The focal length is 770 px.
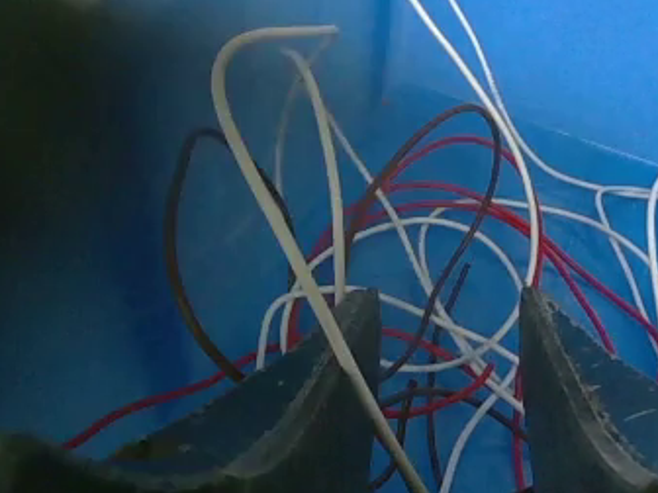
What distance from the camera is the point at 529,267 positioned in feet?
0.762

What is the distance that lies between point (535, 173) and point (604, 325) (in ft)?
0.221

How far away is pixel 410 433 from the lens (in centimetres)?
20.3

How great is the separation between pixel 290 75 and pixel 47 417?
0.349 ft

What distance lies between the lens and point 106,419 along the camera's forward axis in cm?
16.5

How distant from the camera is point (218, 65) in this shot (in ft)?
0.552

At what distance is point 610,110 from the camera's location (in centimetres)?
26.7

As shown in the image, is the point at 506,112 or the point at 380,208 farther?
the point at 506,112

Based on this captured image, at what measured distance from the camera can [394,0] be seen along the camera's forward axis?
0.882ft

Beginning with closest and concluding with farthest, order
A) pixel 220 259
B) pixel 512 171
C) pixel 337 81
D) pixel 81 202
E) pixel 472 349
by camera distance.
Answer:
pixel 81 202 < pixel 220 259 < pixel 472 349 < pixel 337 81 < pixel 512 171

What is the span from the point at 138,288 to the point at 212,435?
8.7cm

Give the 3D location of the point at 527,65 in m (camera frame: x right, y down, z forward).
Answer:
(0.073, -0.066, 0.271)

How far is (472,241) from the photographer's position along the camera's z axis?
24.7 cm

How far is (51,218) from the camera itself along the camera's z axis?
0.141 m

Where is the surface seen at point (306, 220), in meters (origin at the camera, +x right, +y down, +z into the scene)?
(-0.006, -0.008, 0.240)

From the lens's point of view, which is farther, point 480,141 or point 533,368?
point 480,141

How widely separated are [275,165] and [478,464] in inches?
3.84

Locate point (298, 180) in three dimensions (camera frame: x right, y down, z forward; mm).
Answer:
(-8, -20, 232)

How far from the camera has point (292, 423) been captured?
87 millimetres

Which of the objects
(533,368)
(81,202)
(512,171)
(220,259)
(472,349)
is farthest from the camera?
(512,171)

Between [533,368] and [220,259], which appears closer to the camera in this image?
[533,368]

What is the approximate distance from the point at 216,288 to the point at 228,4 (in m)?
0.069

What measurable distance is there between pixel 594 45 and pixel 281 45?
12.0cm
